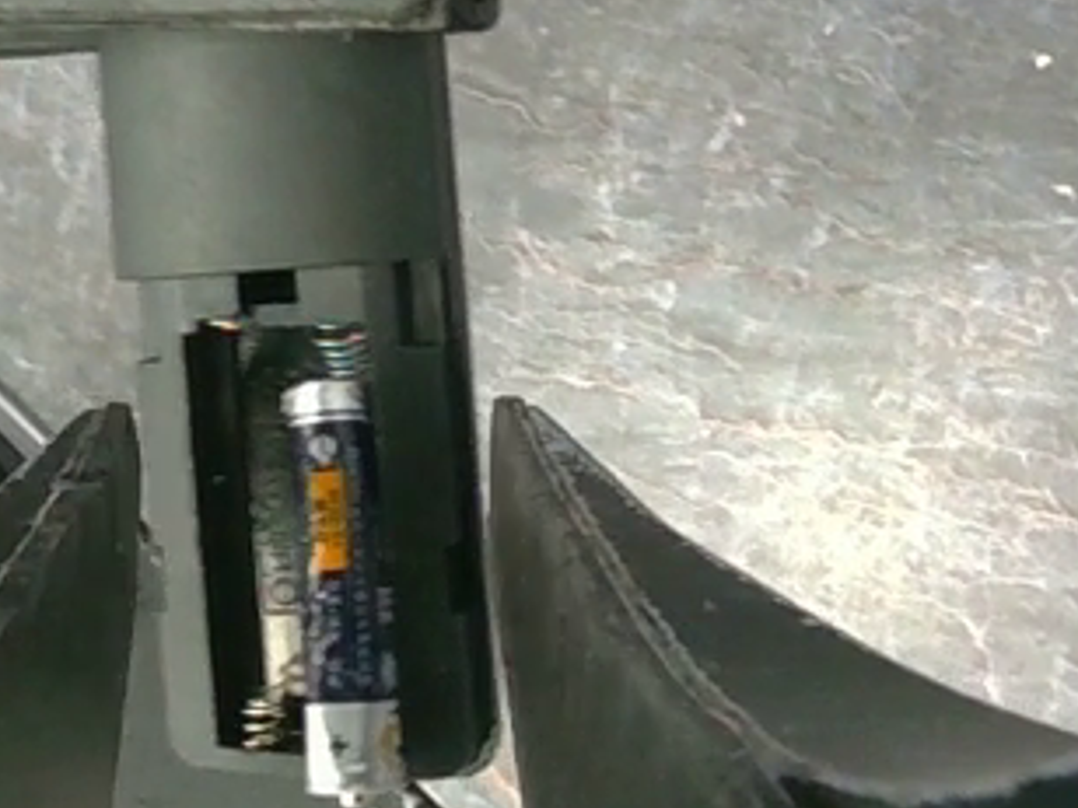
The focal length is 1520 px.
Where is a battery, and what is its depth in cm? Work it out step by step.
Location: (348, 610)
Edges: (325, 379), (359, 794)
Size in pixels = √((359 - 325)² + (794 - 379)²) = 416 px
True size ≈ 4.3 cm
Depth = focal length · true size / size in pixels = 1520 · 4.3 / 416 = 15.7 cm
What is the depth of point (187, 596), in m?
0.165
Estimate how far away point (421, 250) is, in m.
0.157
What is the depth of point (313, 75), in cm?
15.6
